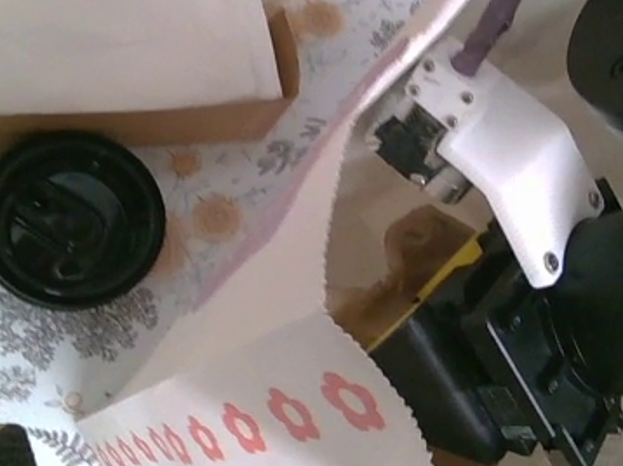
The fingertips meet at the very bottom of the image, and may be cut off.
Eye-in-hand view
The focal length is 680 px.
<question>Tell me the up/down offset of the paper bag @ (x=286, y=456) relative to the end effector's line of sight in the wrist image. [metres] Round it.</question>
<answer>In the gripper frame, the vertical correction needed to align with the paper bag @ (x=286, y=456) is 0.04 m down.</answer>
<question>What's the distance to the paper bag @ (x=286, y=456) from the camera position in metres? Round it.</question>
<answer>The depth of the paper bag @ (x=286, y=456) is 0.15 m.</answer>
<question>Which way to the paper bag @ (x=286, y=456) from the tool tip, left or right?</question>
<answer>The lateral correction needed for the paper bag @ (x=286, y=456) is to the left.</answer>
